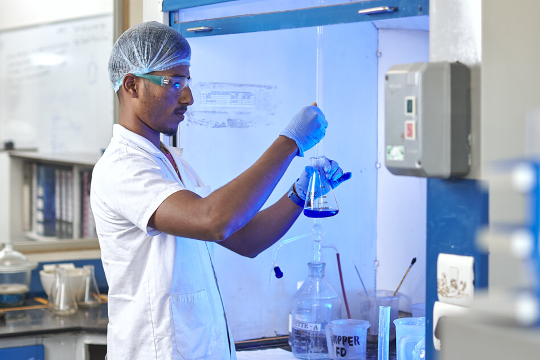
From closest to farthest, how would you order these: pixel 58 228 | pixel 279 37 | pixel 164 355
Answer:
pixel 164 355 → pixel 279 37 → pixel 58 228

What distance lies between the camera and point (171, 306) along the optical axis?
148 cm

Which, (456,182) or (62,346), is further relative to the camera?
(62,346)

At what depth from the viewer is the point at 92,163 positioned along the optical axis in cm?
321

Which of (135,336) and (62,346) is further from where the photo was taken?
(62,346)

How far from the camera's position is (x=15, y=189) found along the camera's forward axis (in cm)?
319

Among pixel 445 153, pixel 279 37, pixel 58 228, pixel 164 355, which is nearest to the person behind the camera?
pixel 445 153

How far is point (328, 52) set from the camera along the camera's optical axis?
208cm

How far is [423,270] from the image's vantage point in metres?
2.09

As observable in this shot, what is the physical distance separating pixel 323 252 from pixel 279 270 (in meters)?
0.25

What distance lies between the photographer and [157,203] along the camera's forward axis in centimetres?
136

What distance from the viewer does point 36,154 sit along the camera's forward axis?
325 centimetres

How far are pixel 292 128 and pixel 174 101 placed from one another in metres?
0.33

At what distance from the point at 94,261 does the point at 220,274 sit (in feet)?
3.61

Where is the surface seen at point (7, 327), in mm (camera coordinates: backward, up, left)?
(-2275, -569, 1014)

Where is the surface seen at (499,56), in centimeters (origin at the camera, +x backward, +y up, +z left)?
(-105, 22, -41)

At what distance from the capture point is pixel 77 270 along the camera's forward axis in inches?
106

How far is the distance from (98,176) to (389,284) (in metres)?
1.16

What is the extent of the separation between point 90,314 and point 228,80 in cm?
120

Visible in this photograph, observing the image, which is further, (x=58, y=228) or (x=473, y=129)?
(x=58, y=228)

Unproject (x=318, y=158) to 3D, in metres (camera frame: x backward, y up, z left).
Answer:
(-1.71, 0.06, -0.14)

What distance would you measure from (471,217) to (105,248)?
932 millimetres

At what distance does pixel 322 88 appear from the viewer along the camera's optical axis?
6.84 feet
